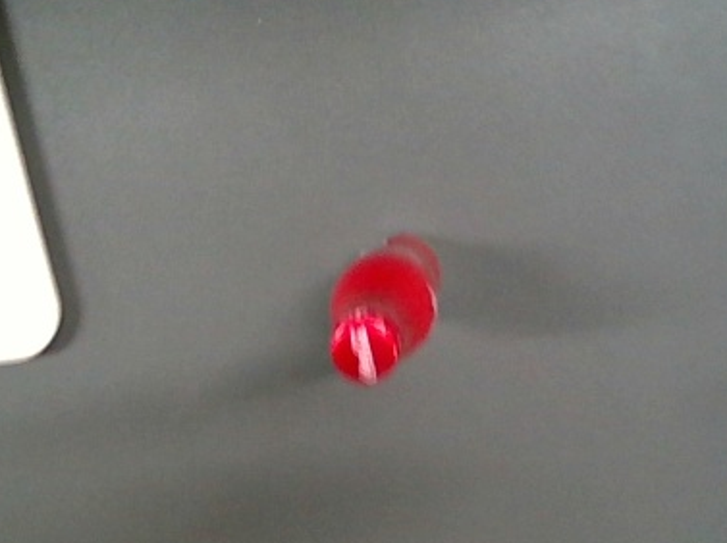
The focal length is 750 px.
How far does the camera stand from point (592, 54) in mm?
424

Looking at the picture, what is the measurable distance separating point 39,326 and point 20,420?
6.9cm

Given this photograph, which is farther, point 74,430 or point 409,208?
point 74,430

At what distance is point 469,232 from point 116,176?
21.5 cm

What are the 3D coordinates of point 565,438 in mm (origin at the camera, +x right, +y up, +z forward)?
(128, -106, 458)

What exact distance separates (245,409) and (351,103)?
0.660ft

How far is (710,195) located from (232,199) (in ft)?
0.923

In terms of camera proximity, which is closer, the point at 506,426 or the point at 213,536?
the point at 506,426

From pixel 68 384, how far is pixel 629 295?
0.359 m

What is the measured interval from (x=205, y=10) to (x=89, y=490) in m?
0.315

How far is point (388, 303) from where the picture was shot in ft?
0.996

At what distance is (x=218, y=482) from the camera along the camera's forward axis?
1.592 feet

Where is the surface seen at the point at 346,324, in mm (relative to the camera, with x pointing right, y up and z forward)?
(-7, -21, 287)

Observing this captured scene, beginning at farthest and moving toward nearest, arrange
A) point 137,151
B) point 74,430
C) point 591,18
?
point 74,430 → point 137,151 → point 591,18

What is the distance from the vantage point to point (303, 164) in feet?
1.471

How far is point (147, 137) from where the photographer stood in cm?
45.5

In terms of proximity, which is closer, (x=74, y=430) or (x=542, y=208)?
(x=542, y=208)

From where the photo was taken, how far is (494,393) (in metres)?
0.458

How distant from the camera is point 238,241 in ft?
1.506

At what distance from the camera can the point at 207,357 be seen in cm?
47.2

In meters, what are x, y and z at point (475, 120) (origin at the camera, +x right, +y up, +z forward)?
(0.065, 0.086, 0.435)

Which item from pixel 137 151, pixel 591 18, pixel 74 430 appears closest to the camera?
pixel 591 18

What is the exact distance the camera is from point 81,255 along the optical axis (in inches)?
18.50
